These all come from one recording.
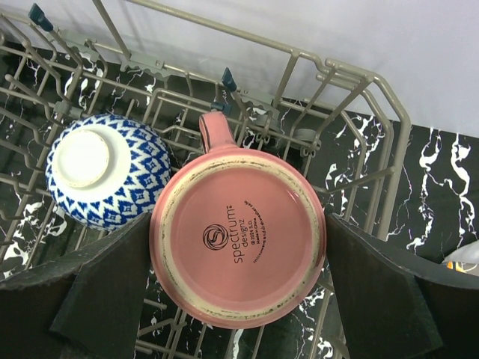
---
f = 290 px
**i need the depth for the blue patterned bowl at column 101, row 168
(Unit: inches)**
Approximately 10 inches.

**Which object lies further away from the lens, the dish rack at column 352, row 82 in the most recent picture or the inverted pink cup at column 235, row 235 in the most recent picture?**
Looks like the dish rack.

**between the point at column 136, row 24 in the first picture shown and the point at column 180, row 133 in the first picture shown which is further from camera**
My answer is the point at column 180, row 133 in the first picture shown.

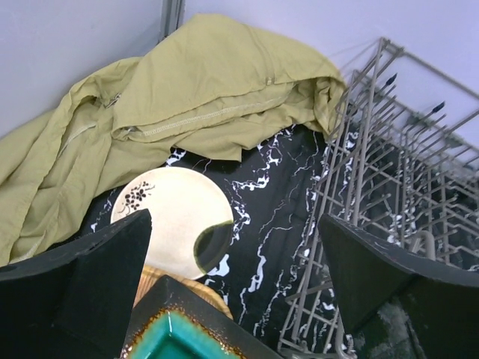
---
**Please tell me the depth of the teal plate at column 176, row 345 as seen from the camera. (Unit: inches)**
Depth: 12 inches.

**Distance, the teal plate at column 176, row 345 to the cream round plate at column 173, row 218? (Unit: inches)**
approx 6 inches

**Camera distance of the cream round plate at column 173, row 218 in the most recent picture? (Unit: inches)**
Depth: 15 inches.

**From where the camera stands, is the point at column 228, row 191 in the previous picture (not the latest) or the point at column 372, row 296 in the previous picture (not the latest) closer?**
The point at column 372, row 296 in the previous picture (not the latest) is nearer the lens.

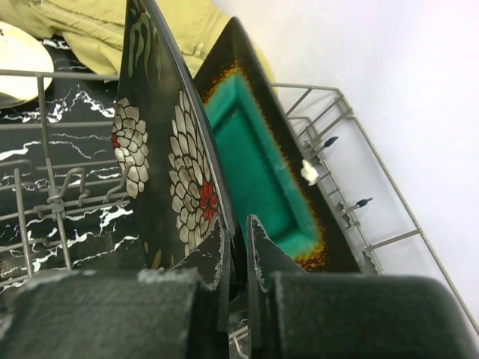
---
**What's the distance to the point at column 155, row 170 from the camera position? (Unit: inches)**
Somewhere near 9 inches.

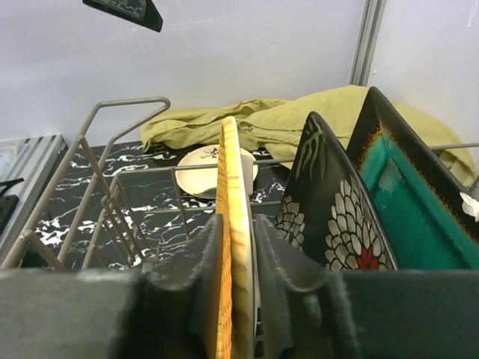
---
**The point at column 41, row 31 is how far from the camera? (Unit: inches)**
About 22 inches.

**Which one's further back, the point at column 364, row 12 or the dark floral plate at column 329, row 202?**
The point at column 364, row 12 is further away.

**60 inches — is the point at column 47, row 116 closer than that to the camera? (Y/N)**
Y.

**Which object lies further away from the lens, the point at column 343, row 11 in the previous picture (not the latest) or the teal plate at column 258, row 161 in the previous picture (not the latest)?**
That would be the point at column 343, row 11 in the previous picture (not the latest).

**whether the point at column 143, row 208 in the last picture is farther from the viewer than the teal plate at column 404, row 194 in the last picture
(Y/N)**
Y.

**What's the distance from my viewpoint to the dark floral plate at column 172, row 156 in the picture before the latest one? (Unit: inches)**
Approximately 8 inches.

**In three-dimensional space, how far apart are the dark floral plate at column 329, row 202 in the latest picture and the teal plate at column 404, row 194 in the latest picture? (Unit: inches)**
Close to 2 inches.

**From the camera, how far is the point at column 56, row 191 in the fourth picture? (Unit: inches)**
About 21 inches.

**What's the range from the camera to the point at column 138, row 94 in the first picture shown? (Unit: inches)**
I'd estimate 14 inches.

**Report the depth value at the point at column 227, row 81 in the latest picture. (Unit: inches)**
Its depth is about 26 inches.

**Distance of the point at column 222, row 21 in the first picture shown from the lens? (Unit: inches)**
Somewhere near 9 inches.

